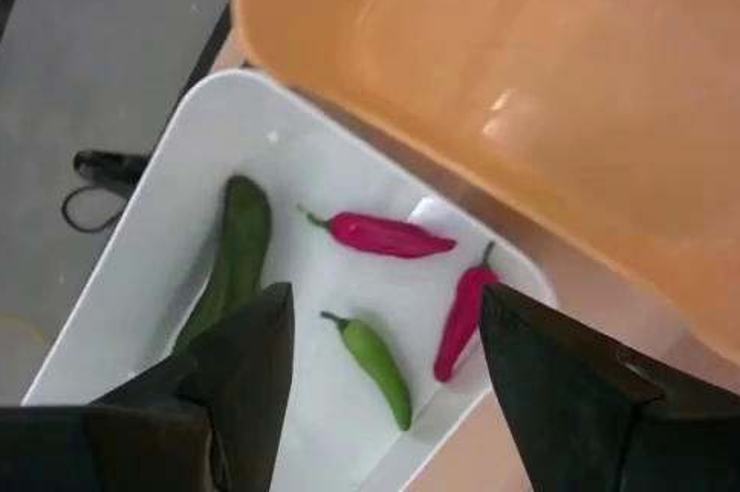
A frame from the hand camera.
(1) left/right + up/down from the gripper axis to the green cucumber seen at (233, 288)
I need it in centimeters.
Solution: left 5.8 and down 4.6
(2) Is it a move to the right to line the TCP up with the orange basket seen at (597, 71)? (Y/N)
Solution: Y
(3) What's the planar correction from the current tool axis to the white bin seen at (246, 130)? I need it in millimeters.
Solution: left 49 and up 22
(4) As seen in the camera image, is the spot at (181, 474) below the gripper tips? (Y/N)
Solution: Y
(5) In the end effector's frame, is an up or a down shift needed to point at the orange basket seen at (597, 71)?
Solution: up
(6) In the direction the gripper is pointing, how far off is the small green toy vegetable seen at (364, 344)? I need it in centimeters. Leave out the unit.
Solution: 9.2
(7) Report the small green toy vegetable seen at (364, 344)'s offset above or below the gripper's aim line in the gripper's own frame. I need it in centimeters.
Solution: down 7.1
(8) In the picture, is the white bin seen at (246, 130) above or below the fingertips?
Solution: above
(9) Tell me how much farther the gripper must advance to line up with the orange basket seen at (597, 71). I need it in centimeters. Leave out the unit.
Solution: 10.8
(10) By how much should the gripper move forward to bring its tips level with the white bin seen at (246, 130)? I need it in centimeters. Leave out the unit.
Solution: 10.4
